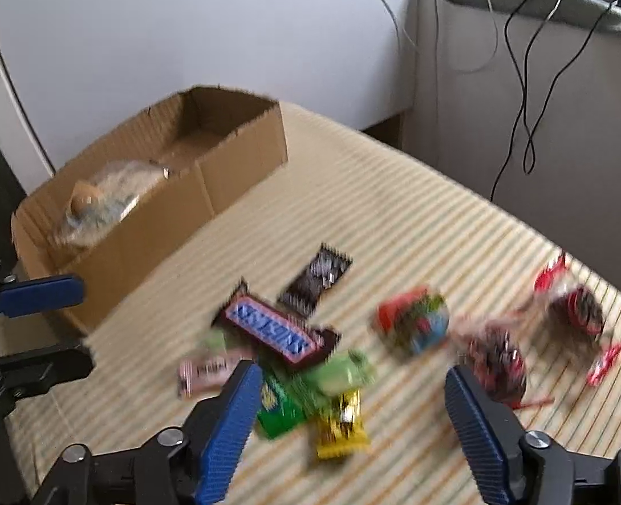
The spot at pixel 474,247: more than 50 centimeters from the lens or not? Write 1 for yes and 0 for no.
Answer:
0
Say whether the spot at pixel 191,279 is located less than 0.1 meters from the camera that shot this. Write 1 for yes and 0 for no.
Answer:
0
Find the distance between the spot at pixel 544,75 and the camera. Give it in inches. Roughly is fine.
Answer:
15 inches, roughly.
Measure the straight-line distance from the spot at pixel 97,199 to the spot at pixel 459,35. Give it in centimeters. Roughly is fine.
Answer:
It comes to 58 centimeters.
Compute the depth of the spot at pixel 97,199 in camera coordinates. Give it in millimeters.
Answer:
Its depth is about 272 millimeters.
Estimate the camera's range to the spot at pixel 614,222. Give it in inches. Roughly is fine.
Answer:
The depth is 16 inches.
